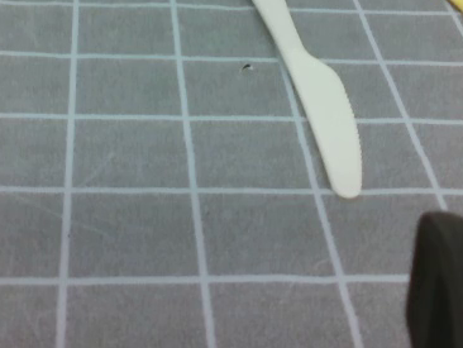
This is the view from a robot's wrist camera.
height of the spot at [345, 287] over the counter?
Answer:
0.000 meters
